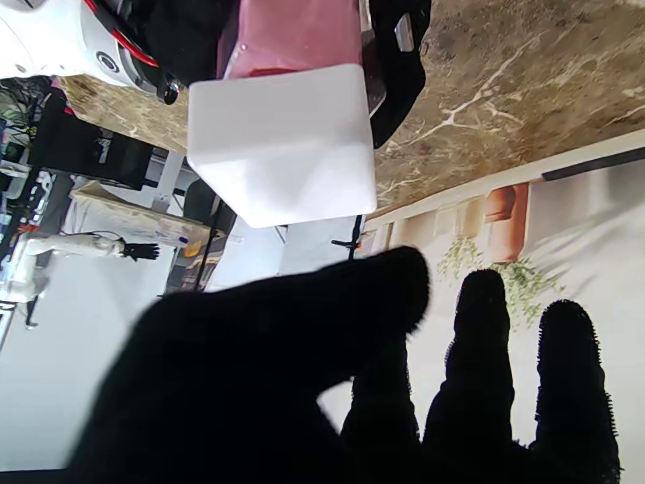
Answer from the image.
Operator: What depth would a depth sensor at the camera report for the spot at pixel column 439, row 198?
1. 47 centimeters
2. 79 centimeters
Robot: 2
Operator: What's the additional depth of the spot at pixel column 563, row 100 compared with the spot at pixel column 184, row 58?
1. 3 centimeters
2. 25 centimeters
3. 13 centimeters
4. 6 centimeters
Robot: 2
Operator: Of the spot at pixel column 120, row 113 and the spot at pixel column 383, row 70, which sits deeper in the scene?
1. the spot at pixel column 383, row 70
2. the spot at pixel column 120, row 113
Robot: 2
Operator: Work out how far the spot at pixel column 184, row 58 is from the spot at pixel column 439, row 198.
1. 70 centimeters
2. 47 centimeters
3. 104 centimeters
4. 155 centimeters
Robot: 1
